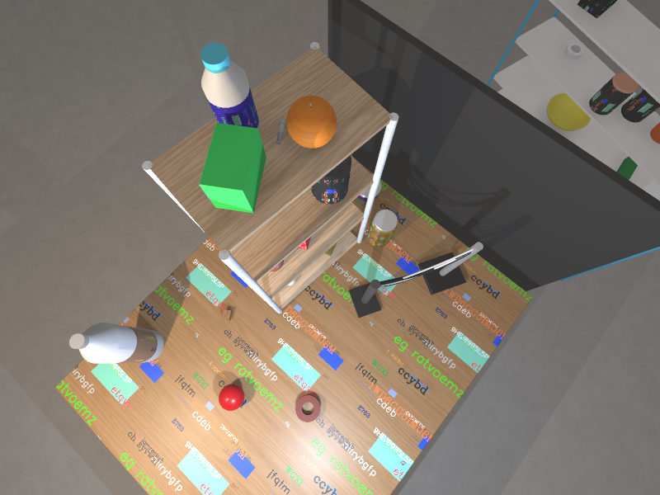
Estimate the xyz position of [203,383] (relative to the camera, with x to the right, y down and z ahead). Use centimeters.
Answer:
(-34.8, 37.3, 101.7)

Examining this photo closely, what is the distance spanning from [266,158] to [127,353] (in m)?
0.632

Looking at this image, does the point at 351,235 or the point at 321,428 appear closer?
the point at 321,428

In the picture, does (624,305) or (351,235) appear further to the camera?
(624,305)

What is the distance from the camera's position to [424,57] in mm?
782

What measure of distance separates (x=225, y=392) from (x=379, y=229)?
58.2 centimetres

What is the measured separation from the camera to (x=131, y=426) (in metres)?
0.984

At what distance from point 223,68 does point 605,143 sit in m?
1.474

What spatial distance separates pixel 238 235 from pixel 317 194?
9.49 inches

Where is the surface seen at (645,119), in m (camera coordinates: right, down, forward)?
(1.005, -0.409, 1.180)

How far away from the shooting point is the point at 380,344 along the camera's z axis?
1.051 meters

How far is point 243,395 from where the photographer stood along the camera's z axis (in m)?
0.973

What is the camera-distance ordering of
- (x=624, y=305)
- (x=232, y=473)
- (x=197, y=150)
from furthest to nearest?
(x=624, y=305), (x=232, y=473), (x=197, y=150)

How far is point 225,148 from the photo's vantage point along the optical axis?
45.4 cm

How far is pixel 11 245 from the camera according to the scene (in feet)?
5.789

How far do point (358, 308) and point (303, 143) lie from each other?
65.8 centimetres

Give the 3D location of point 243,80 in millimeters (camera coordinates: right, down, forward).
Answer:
(-104, -201, 446)

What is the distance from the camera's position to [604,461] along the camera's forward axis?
1.525 metres

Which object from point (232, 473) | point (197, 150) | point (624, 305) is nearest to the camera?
point (197, 150)

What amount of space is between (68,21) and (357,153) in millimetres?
2067

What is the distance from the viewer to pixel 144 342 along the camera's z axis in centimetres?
93.6

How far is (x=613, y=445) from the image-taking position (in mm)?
1542
